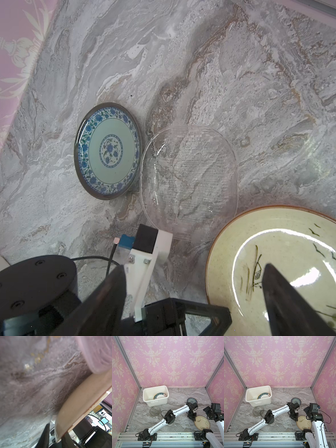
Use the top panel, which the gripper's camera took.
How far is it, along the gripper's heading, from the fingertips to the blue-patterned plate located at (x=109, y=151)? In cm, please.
About 25.0 centimeters.
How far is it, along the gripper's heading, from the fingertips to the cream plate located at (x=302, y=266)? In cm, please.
About 8.3 centimeters.
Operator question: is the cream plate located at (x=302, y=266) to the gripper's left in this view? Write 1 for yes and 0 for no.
0
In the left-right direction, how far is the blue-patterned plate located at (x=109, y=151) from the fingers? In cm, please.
Left 14.2 centimeters.
